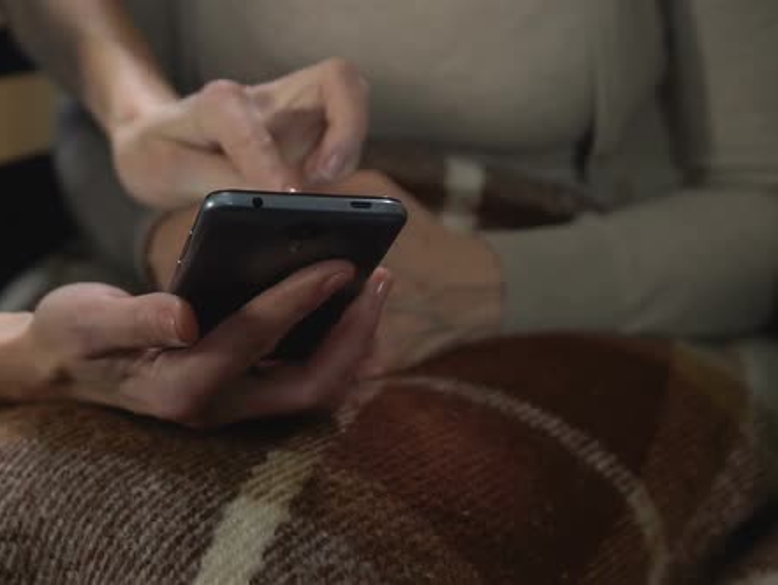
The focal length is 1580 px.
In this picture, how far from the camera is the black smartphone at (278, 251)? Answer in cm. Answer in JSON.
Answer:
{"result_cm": 56.7}
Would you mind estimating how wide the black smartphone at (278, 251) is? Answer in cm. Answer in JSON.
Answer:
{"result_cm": 6.0}
